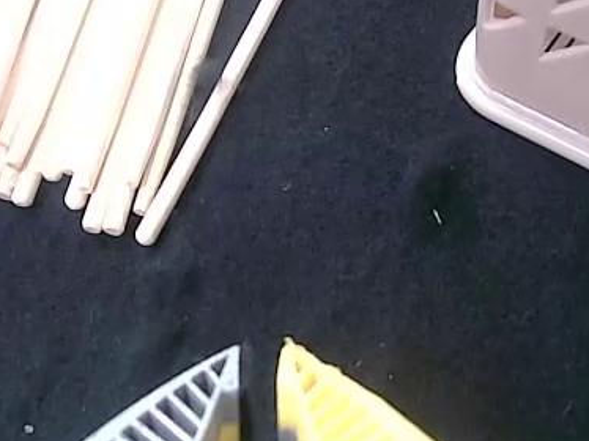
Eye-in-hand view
please estimate depth for pixel column 38, row 413
Report lengths in inches. Use a full sentence.
Answer:
Looking through the camera, pixel column 38, row 413 is about 6.8 inches away.
Is pixel column 572, row 426 or pixel column 125, row 270 the nearer one? Use a full sentence.
Answer:
From the camera's viewpoint, the closer of pixel column 572, row 426 and pixel column 125, row 270 is pixel column 572, row 426.
How far from the camera would you say pixel column 490, row 32 is, in inches? Use a full sentence.
Answer:
Looking through the camera, pixel column 490, row 32 is about 6.8 inches away.
How far is pixel column 572, row 426 located from pixel column 55, row 317, in inches? Use a full sentence.
Answer:
The 3D distance between pixel column 572, row 426 and pixel column 55, row 317 comes to 5.0 inches.
Where along the depth axis is pixel column 55, row 317, counting from the camera, in inches? Use a full sentence.
Answer:
Along the camera's viewing axis, pixel column 55, row 317 is 7.2 inches out.
